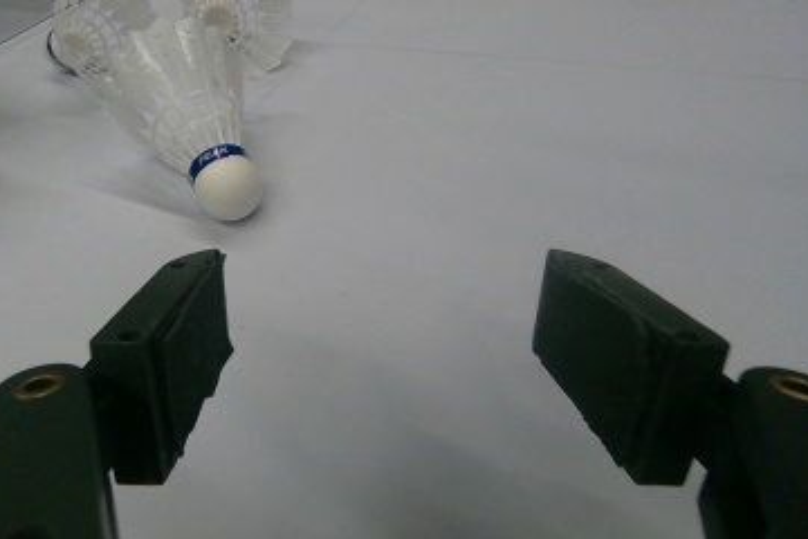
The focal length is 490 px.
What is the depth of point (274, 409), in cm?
13.7
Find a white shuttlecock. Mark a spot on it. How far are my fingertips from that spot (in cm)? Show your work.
Where the fingertips would meet: pixel (381, 297), depth ≈ 11.2 cm
White shuttlecock: pixel (173, 95), depth ≈ 18.8 cm
Forward = object depth - fingertip depth = 18.8 - 11.2 = 7.6 cm
Right of the fingertips ≈ -7.4 cm
Down from the fingertips ≈ -7.4 cm
Total distance = √(forward² + right² + down²) = √(7.6² + (-7.4)² + (-7.4)²) = 12.9 cm
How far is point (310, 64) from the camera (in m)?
0.279
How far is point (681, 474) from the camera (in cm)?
7.2
